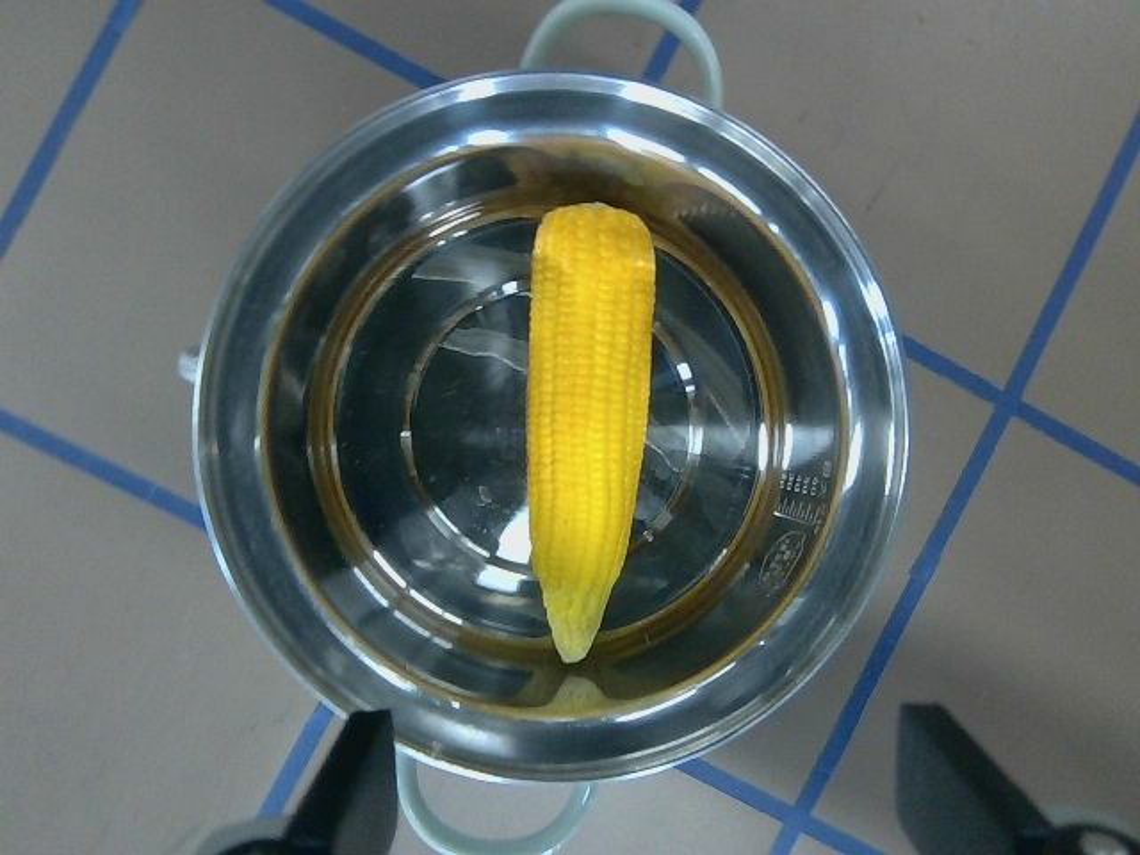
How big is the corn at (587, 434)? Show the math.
Real size ≈ 17.5 cm
Endpoints: (580, 660), (595, 204)
Size in pixels = √((595 − 580)² + (660 − 204)²) = 456 px
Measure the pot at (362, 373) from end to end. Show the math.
Real size ≈ 23.5 cm
Endpoints: (195, 425), (907, 425)
Size in pixels = 907 − 195 = 712 px
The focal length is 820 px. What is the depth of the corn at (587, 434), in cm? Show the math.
Distance from the camera = focal length × real size / size in pixels = 820 × 17.5 / 456 = 31.5 cm
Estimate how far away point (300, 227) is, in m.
0.267
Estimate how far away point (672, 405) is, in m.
0.358
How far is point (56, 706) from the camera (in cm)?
37.6
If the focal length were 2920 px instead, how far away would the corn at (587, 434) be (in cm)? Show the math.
Distance from the camera = focal length × real size / size in pixels = 2920 × 17.5 / 456 = 112.1 cm
